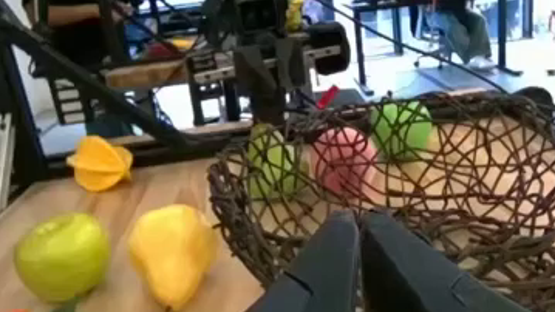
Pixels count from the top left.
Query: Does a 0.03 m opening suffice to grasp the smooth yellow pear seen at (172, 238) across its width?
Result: Nope
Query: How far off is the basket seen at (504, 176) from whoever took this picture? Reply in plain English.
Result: In camera coordinates, the basket seen at (504, 176) has a depth of 58.8 cm.
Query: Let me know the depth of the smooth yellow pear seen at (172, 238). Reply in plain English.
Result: From the viewpoint of this photo, the smooth yellow pear seen at (172, 238) is 42.0 cm away.
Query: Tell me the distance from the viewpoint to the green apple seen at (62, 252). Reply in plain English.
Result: Relative to the camera, the green apple seen at (62, 252) sits at a depth of 40.2 cm.
